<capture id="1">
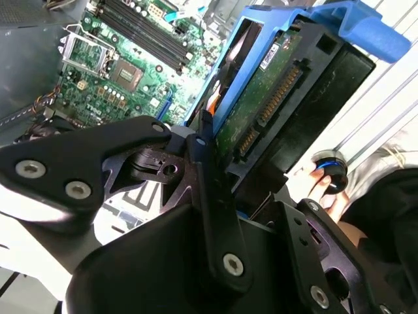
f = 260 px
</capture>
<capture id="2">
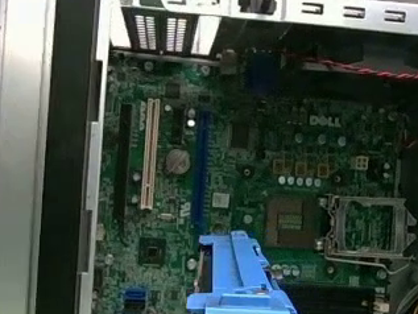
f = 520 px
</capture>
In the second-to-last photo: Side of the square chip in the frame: left.
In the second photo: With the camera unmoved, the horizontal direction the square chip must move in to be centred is left.
